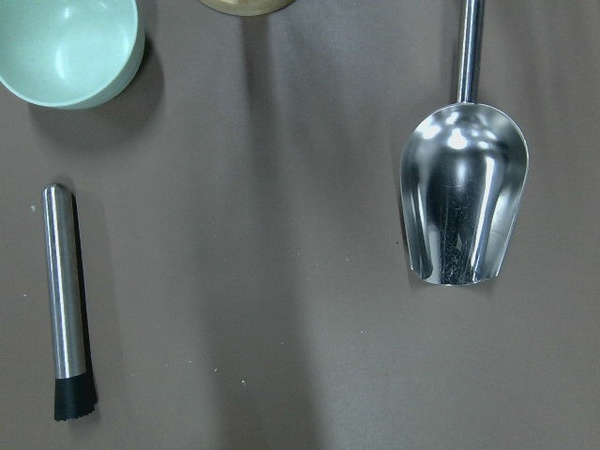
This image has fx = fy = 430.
How far from the camera would you say the spot at pixel <156, 53> is?
[a] 10.1 cm [b] 80.8 cm [c] 40.5 cm [d] 20.3 cm
c
How far from the camera would you say the spot at pixel <509, 149> is?
[a] 18.3 cm [b] 32.9 cm
b
How far from the camera would you say the spot at pixel <186, 409> is?
[a] 66.2 cm [b] 38.4 cm
b
How far from the camera would you say the spot at pixel <52, 230> is?
[a] 19.0 cm [b] 9.4 cm [c] 78.1 cm [d] 38.6 cm
d
How far from the camera would you say the spot at pixel <186, 284> is?
[a] 18.5 cm [b] 39.0 cm
b
How far from the camera would you say the spot at pixel <95, 367> is?
[a] 58.1 cm [b] 39.4 cm [c] 85.9 cm [d] 126.8 cm
b
Does the spot at pixel <496, 187> fall at a range of less than 60 cm from the camera?
[a] Yes [b] No
a
Give the 3D distance separating the spot at pixel <496, 187> and the spot at pixel <156, 53>.
[a] 32.2 cm [b] 60.5 cm
a
